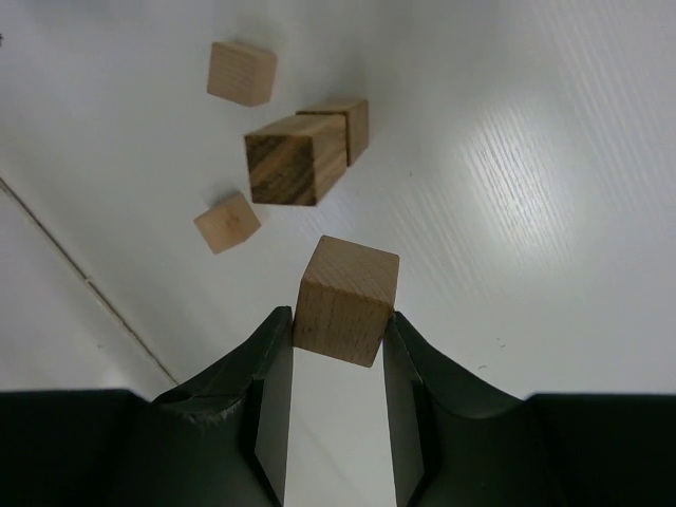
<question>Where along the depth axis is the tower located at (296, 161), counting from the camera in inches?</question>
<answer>6.6 inches</answer>
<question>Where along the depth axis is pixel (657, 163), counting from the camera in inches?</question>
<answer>9.6 inches</answer>
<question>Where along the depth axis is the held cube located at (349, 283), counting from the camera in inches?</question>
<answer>5.2 inches</answer>
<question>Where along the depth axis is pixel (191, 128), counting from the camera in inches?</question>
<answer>11.6 inches</answer>
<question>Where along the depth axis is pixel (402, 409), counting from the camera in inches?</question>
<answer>3.8 inches</answer>
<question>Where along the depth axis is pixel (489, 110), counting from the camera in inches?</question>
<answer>9.9 inches</answer>
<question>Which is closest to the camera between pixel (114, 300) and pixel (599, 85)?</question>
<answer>pixel (599, 85)</answer>
